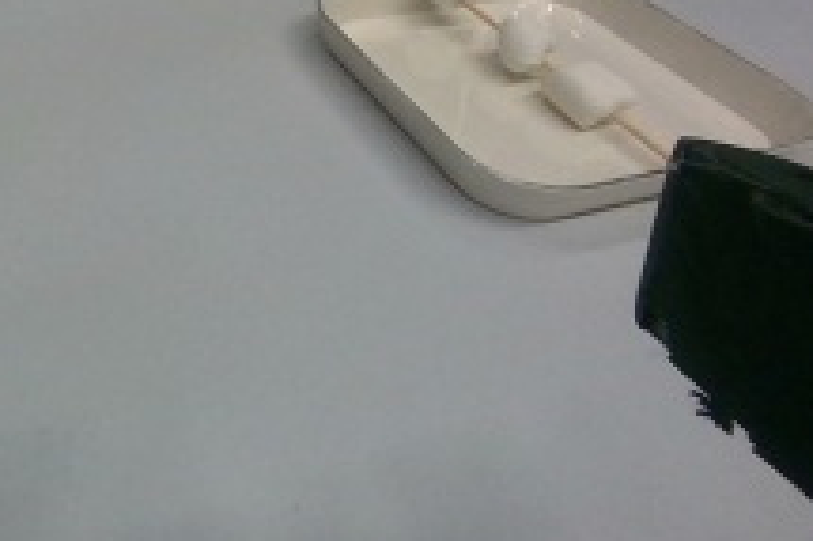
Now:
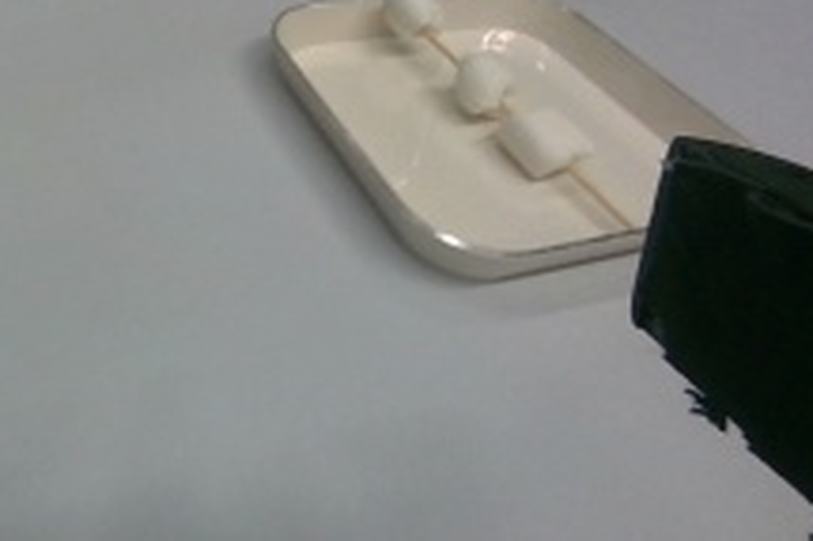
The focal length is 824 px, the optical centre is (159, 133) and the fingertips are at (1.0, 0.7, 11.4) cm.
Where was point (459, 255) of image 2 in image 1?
[517, 195]
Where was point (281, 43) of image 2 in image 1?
[327, 16]
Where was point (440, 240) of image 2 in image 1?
[499, 181]
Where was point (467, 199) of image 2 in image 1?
[519, 147]
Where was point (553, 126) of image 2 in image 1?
[597, 77]
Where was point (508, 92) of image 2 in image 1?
[550, 50]
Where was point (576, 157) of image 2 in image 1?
[621, 105]
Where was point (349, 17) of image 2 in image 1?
out of view
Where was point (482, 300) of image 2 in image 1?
[539, 240]
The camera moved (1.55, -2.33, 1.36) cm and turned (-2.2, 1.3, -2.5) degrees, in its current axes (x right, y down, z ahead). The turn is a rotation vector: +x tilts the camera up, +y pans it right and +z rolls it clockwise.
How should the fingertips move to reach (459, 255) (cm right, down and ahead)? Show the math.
Same point in image 1: (517, 195)
Lens distortion: small
Without the rotation = (517, 195) rotated by (2.2, -1.3, 2.5) degrees = (492, 178)
Disparity in y = 178 - 255 = -77 px
Pixels from centre = 178 - 133 = 45 px
Depth = (focal length × move down - pixels from centre × move ahead) / disparity = (824 × (-2.33) - 45 × 1.36) / (-77) = (-1919.92 - 61.2) / (-77) = -1981.12 / (-77) = 25.7 cm
Right of the camera = (x - centre x) × depth / focal length = (459 - 159) × 25.7 / 824 = 9.4 cm
Down from the camera = (y - centre y) × depth / focal length = (255 - 133) × 25.7 / 824 = 3.8 cm
Offset = (right, down, depth) - fingertips = (9.4, 3.8, 25.7) - (1.0, 0.7, 11.4) = (8.4, 3.1, 14.3) cm
Is that point where the fingertips would close? no
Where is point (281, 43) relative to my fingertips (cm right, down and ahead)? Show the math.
Same point in image 1: (327, 16)
Lens distortion: small
Without the rotation = (327, 16) rotated by (2.2, -1.3, 2.5) degrees = (314, -9)
Disparity in y = -9 - 43 = -52 px
Pixels from centre = -9 - 133 = -142 px
Depth = (focal length × move down - pixels from centre × move ahead) / disparity = (824 × (-2.33) - (-142) × 1.36) / (-52) = (-1919.92 - (-193.12)) / (-52) = -1726.8 / (-52) = 33.2 cm
Right of the camera = (x - centre x) × depth / focal length = (281 - 159) × 33.2 / 824 = 4.9 cm
Down from the camera = (y - centre y) × depth / focal length = (43 - 133) × 33.2 / 824 = -3.6 cm
Offset = (right, down, depth) - fingertips = (4.9, -3.6, 33.2) - (1.0, 0.7, 11.4) = (3.9, -4.3, 21.8) cm
Is that point where the fingertips would close? no
